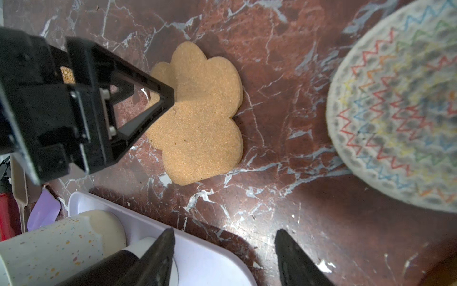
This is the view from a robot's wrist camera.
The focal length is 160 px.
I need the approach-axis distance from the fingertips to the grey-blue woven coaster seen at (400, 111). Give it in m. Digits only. 0.026
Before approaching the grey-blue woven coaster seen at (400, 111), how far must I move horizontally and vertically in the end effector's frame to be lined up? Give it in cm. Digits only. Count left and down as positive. (-10.2, -6.2)
